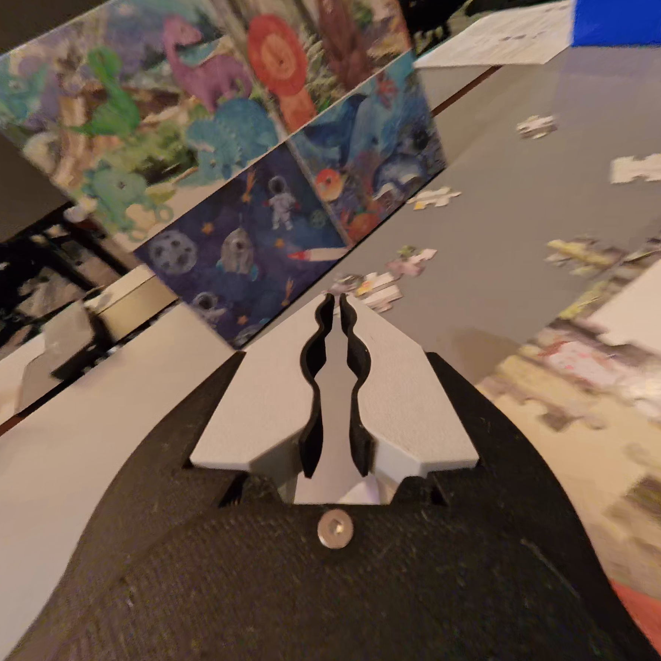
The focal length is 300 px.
Does pixel (331, 83) lie beyond 10 centimetres of the camera? True or false?

True

Say the depth of pixel (576, 369). (Unit: cm)

16.4 centimetres

How far is pixel (576, 369) from pixel (331, 83) (cm)?

28.1 centimetres

Now find how far pixel (84, 326) is from pixel (86, 384). (Unit: cm)

8.2 centimetres

Pixel (86, 384) or pixel (318, 189): which one is nearer the camera?

Pixel (318, 189)

Need depth of pixel (337, 466) from the camera. (Unit: cm)

18.4 centimetres

how far behind pixel (149, 552), depth-wise, is pixel (84, 326) (cm)?

32.4 centimetres

